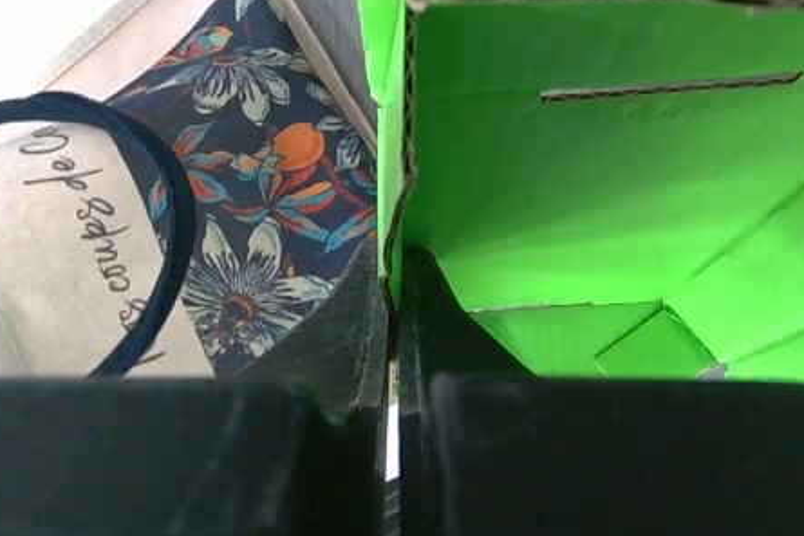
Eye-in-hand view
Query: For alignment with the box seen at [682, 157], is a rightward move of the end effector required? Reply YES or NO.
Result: YES
